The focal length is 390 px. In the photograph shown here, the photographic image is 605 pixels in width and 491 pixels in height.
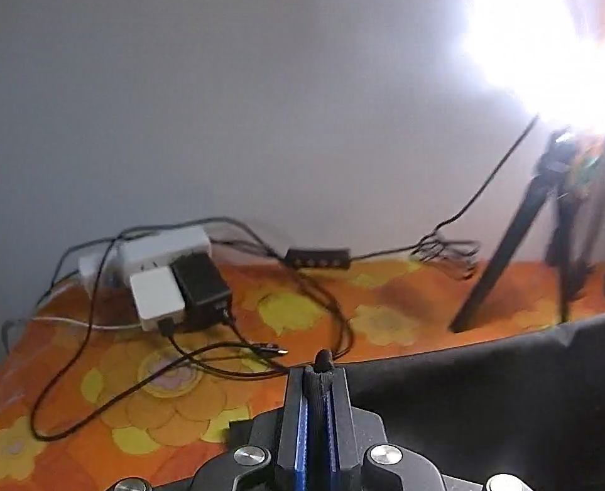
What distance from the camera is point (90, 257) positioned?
368mm

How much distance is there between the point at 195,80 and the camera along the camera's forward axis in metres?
0.35

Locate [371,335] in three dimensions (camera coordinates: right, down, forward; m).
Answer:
(0.064, 0.083, 0.346)

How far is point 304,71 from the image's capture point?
351mm

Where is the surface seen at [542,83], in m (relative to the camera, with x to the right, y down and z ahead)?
(0.200, -0.143, 0.260)

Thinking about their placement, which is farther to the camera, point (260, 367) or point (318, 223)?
point (318, 223)

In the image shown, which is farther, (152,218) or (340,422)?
(152,218)

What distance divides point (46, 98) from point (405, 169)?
1.355 feet

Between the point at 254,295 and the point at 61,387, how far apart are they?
22.1 centimetres

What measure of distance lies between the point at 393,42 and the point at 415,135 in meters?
0.10

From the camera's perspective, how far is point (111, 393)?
11.10 inches

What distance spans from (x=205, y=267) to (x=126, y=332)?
4.12 inches

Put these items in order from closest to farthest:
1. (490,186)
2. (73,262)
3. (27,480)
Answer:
(27,480) → (73,262) → (490,186)

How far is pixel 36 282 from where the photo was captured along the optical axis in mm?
440

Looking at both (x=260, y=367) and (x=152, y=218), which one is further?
(x=152, y=218)

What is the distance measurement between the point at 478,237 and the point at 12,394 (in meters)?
0.56

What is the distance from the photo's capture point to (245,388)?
291 millimetres

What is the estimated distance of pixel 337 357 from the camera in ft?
1.05

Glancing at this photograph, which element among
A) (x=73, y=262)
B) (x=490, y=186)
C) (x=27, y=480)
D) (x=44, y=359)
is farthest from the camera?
(x=490, y=186)

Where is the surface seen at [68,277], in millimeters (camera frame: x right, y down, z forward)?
(-270, 31, 386)

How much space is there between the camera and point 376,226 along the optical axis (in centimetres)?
43.6

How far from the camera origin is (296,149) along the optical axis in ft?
1.27

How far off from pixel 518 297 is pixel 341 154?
26.2 centimetres
